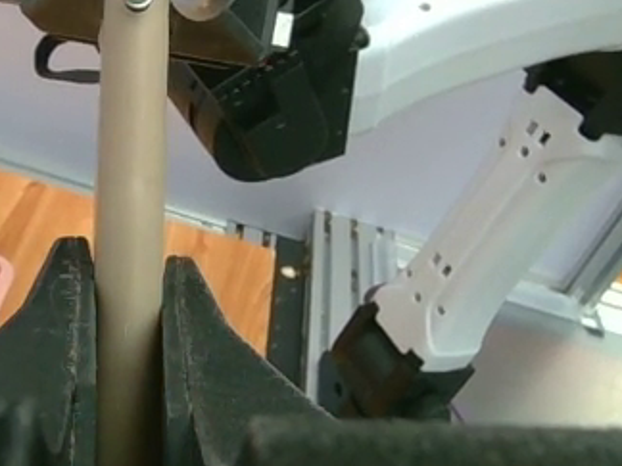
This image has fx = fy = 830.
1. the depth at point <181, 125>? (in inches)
34.3 in from the camera.
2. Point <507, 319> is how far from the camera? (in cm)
89.8 cm from the camera.
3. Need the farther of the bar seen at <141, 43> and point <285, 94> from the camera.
That would be point <285, 94>.
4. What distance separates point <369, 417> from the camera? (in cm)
Roughly 60.8 cm from the viewpoint.
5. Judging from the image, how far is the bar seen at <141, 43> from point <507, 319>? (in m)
I get 0.818 m.
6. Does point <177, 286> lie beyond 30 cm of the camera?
nope
